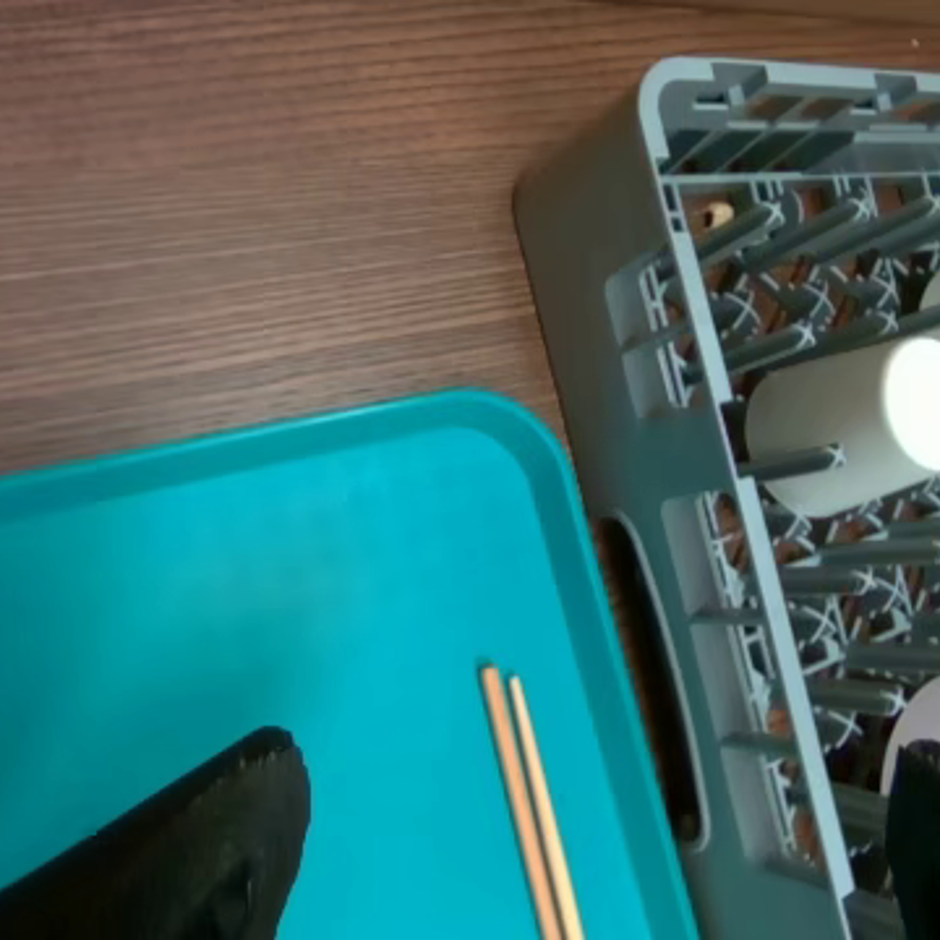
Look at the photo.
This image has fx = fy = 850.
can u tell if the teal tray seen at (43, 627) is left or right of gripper left
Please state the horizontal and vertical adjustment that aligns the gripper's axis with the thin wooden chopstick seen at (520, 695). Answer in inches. 1.3 in left, 6.7 in down
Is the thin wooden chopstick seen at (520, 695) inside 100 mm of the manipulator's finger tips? no
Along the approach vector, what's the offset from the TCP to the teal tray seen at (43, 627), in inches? 6.4 in
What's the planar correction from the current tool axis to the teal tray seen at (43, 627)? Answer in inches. 7.4 in left, 4.0 in down
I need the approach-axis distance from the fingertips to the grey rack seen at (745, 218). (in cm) 29.8 cm
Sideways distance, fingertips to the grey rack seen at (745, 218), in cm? 6.1 cm right
